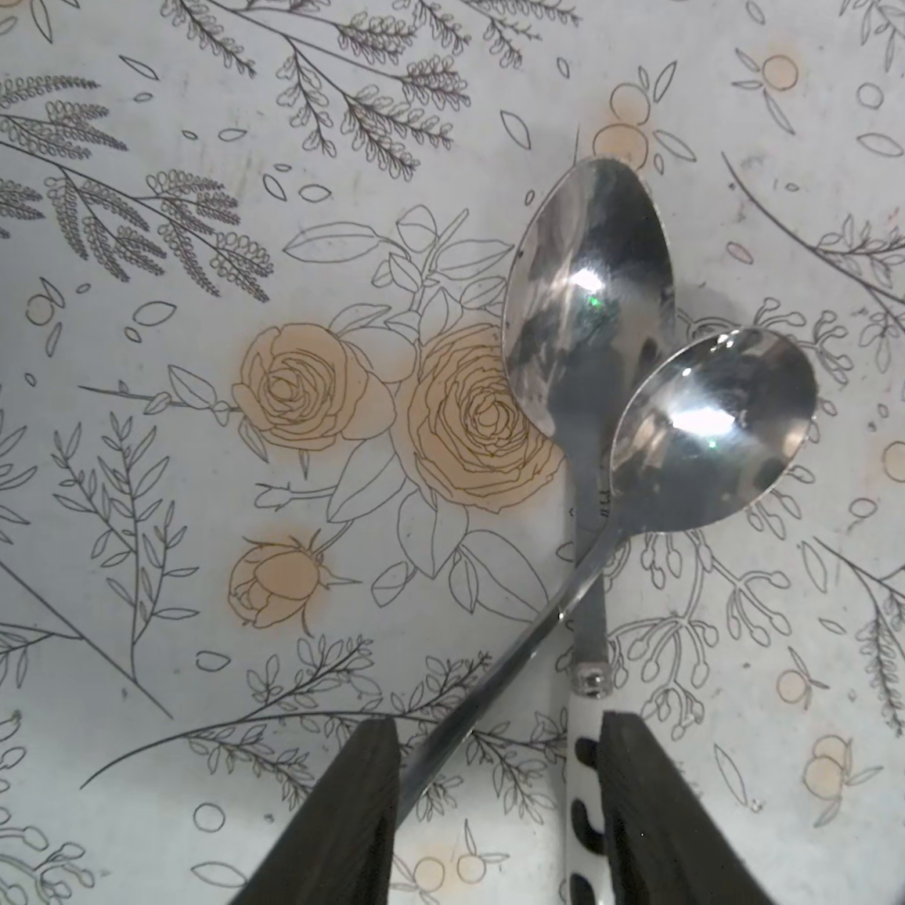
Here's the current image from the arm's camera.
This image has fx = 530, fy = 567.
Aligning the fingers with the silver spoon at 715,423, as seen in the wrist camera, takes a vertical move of 4 cm up.
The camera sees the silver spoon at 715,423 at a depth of 10 cm.
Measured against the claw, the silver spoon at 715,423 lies right.
